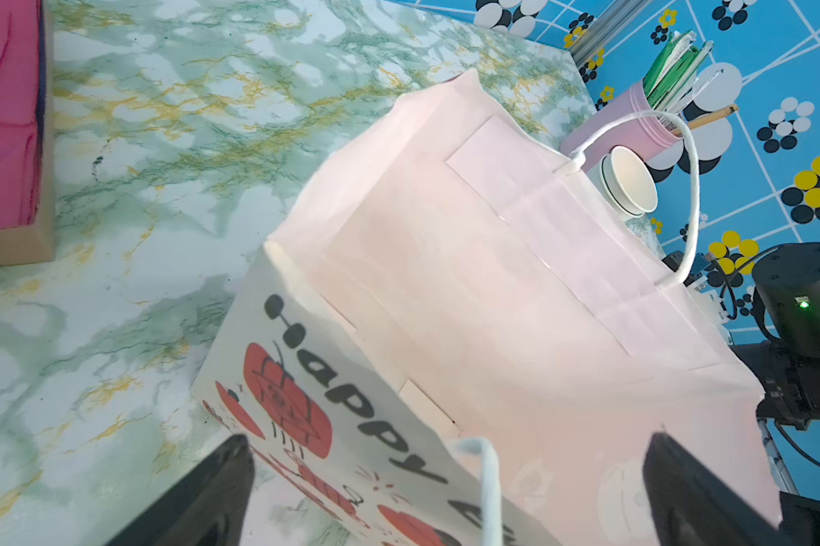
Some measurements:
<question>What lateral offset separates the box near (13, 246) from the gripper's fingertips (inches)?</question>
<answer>Left by 10.2 in</answer>
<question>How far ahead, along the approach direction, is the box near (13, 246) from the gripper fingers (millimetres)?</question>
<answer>Approximately 151 mm</answer>
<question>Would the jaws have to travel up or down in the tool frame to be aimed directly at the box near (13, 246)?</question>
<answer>Down</answer>
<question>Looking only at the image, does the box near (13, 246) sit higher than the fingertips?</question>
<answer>Yes</answer>
